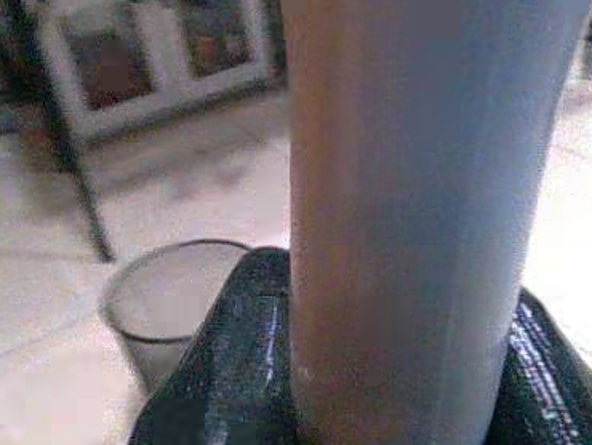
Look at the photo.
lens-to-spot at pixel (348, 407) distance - 5.9 centimetres
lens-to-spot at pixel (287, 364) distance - 6.2 centimetres
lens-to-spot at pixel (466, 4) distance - 5.3 centimetres
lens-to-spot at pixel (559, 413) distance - 6.0 centimetres
